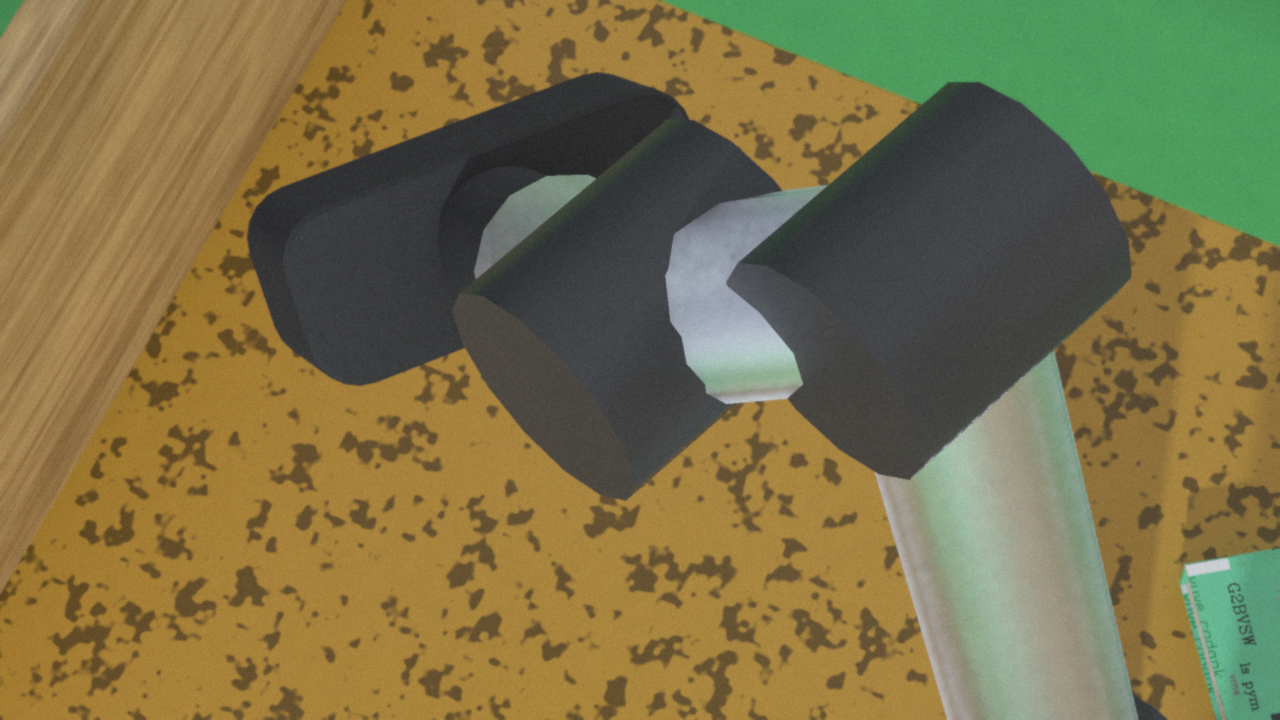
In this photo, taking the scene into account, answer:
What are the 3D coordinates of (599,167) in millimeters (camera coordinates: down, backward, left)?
(-58, -1176, 12)

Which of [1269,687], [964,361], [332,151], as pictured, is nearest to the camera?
[964,361]

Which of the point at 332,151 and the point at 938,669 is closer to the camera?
the point at 938,669

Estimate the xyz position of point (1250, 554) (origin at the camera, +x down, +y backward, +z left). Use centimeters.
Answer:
(7.2, -144.2, -22.5)

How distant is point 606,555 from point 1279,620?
0.818 feet

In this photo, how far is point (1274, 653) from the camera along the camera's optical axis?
4.673ft

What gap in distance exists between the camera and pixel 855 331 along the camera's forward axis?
3.152ft

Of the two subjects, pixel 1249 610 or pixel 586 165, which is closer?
pixel 586 165

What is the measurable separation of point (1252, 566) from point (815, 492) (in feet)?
0.541

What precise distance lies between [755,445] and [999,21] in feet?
3.915

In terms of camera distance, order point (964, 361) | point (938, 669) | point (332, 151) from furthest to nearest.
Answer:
point (332, 151)
point (938, 669)
point (964, 361)

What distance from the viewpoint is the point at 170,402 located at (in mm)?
1489

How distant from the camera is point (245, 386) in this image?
1.492 m

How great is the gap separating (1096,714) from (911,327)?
0.200 meters

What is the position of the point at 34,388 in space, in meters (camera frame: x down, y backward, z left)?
(0.010, -1.400, 0.217)

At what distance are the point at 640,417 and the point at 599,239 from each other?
48 millimetres

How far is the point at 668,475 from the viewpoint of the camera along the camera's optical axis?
1.475 metres

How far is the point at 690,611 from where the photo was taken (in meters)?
1.451

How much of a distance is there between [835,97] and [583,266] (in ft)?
1.790

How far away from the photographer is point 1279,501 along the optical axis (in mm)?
1471

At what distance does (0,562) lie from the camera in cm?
144.0

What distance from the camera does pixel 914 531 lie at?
3.461 ft
